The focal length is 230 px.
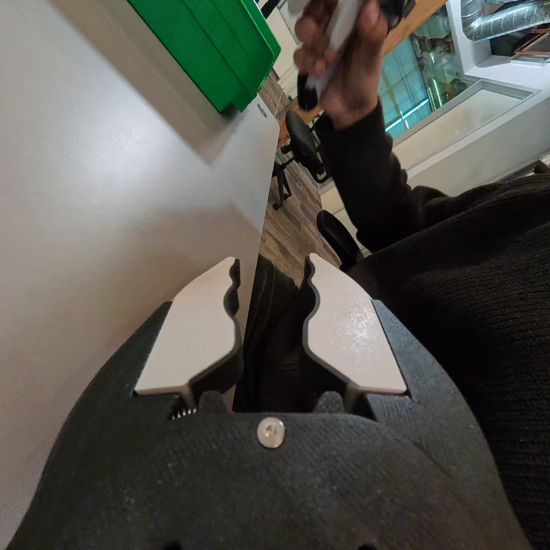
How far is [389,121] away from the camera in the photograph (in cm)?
472.0

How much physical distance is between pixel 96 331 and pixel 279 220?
2163mm

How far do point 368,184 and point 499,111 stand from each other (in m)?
3.624

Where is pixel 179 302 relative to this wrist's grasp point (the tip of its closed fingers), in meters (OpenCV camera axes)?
(-0.037, 0.021, -0.052)

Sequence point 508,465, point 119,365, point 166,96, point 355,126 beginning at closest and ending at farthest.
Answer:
point 119,365 < point 508,465 < point 166,96 < point 355,126

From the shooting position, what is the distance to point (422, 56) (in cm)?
412.9

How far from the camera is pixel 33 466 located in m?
0.080

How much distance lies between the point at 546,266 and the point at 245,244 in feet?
0.916

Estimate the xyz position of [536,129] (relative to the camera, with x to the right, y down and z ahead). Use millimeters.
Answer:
(2582, -1435, 2282)

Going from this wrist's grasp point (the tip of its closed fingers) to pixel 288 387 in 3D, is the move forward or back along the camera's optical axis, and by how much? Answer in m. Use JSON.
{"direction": "forward", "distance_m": 0.095}

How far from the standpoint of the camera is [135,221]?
153 millimetres

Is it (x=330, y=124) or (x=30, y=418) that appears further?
(x=330, y=124)

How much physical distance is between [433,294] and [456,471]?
24.1cm

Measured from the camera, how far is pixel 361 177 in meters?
0.354

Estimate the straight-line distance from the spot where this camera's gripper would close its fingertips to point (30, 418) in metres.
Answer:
0.123

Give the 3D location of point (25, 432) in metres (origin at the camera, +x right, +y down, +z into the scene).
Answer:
(-0.089, 0.056, 0.082)

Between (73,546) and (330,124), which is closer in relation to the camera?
(73,546)

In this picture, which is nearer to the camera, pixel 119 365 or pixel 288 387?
pixel 119 365

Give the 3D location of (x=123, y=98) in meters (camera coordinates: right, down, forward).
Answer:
(-0.126, -0.147, 0.192)

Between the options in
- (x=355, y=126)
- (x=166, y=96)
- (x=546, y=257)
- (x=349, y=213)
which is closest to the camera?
(x=546, y=257)

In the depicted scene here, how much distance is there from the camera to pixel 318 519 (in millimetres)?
39

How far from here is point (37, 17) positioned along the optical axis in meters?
0.159

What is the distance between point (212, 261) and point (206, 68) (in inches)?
10.97

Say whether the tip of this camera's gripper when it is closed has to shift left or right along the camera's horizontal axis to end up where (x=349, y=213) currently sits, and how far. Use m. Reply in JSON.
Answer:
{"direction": "right", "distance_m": 0.134}

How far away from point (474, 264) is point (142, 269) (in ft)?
1.012

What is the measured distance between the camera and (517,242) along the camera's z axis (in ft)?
0.754

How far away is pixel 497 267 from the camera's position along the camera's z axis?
8.99 inches
